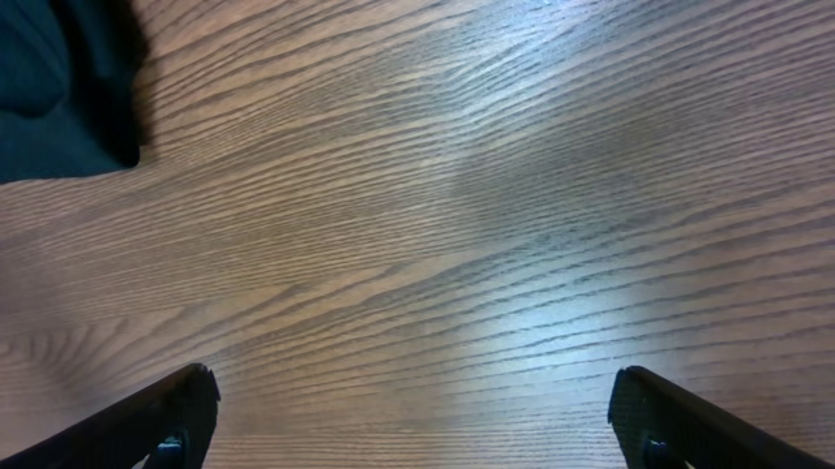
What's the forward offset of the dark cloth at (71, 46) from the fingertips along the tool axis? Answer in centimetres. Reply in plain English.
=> In the pointing direction, the distance still to close between the jaws and the dark cloth at (71, 46) is 20.0 centimetres.
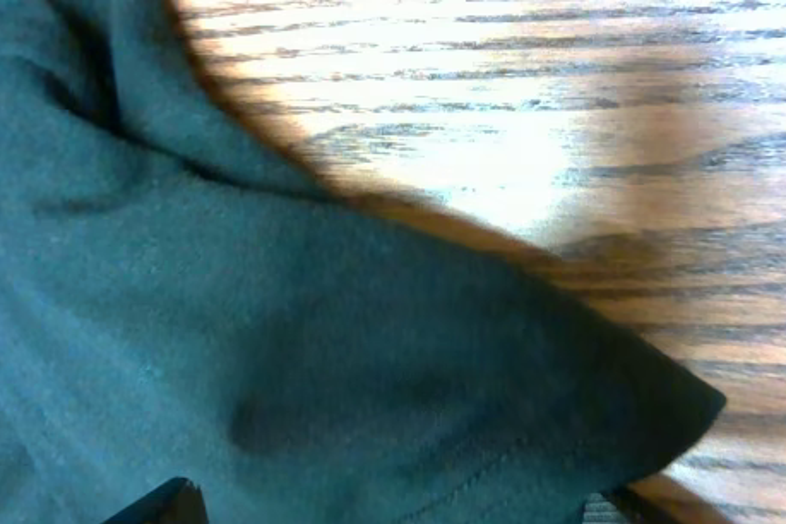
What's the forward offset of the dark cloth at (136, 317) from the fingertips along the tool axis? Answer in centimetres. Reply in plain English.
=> In the pointing direction, the distance still to close between the jaws and the dark cloth at (136, 317) is 3.4 centimetres.
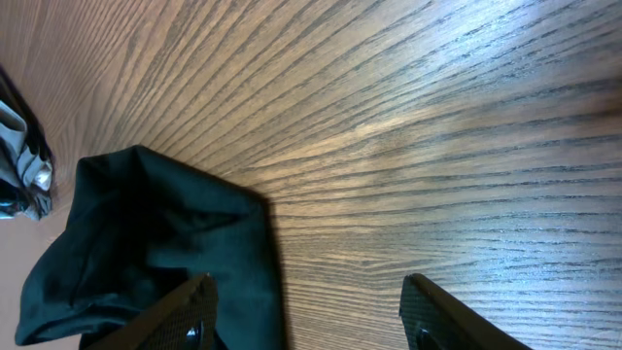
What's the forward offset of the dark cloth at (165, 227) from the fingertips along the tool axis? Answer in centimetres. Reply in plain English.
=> In the pointing direction, the distance still to close between the jaws and the dark cloth at (165, 227) is 12.6 centimetres.
